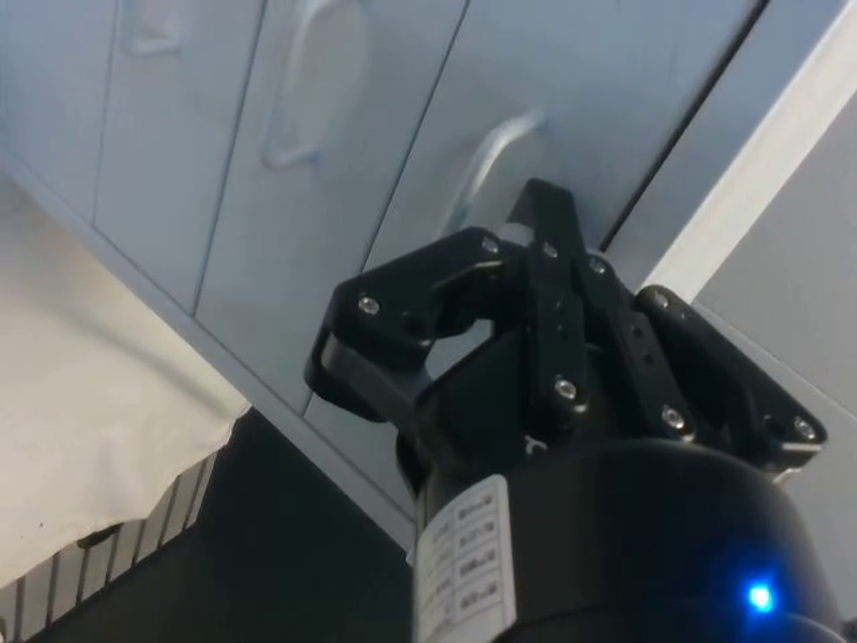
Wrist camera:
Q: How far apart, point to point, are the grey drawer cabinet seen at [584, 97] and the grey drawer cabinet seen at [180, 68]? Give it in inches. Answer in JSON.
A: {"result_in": 7.2}
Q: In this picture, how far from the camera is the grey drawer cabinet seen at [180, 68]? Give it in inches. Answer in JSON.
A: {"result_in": 13.1}
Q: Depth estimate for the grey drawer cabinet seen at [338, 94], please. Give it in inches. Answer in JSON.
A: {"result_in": 11.4}
